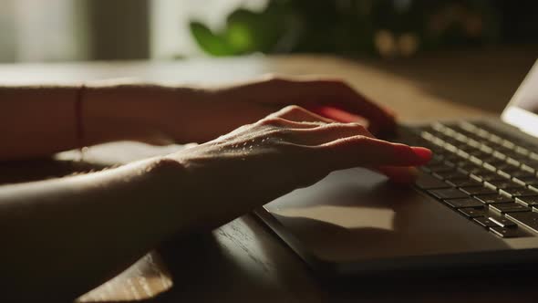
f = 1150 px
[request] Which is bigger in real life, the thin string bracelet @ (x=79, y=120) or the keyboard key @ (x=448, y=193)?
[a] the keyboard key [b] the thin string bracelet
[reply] b
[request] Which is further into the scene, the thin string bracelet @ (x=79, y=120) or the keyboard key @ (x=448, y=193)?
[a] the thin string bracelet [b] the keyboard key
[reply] a
